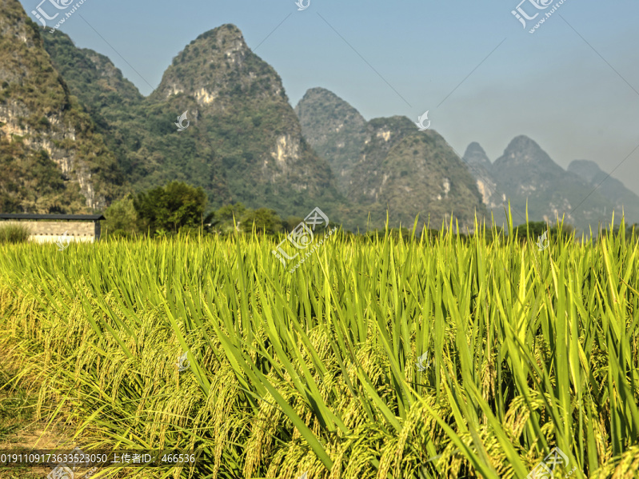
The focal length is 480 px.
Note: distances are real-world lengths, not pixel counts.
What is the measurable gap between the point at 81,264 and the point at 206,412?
393 centimetres

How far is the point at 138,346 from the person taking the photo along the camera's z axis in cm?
313

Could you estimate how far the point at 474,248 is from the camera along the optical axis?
7.97 feet

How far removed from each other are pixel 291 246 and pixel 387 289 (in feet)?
8.92

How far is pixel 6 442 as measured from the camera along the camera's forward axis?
3.27 metres

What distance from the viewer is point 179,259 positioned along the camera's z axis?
13.1ft

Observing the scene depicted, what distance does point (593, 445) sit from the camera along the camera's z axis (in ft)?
4.14

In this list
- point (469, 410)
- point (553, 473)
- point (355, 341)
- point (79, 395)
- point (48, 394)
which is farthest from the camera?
point (48, 394)

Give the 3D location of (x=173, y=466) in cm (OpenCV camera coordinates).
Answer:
(-70, 109, 229)

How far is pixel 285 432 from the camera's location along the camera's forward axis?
218 centimetres

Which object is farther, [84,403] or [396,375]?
[84,403]

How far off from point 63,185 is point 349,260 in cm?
8219

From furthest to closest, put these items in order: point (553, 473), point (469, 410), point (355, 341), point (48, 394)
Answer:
point (48, 394), point (355, 341), point (469, 410), point (553, 473)

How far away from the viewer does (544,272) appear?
225cm

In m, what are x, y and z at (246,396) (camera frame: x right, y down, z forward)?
(-0.35, 0.75, 2.30)

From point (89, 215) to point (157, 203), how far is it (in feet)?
40.2

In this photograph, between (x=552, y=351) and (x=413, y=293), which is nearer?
(x=552, y=351)

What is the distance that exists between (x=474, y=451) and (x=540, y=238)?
6.78ft

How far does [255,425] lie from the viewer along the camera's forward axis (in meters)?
2.00

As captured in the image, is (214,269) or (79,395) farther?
(214,269)

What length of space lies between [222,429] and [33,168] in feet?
270

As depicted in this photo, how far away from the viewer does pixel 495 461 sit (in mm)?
1370

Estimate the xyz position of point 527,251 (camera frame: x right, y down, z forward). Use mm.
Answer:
(1273, 74, 2987)
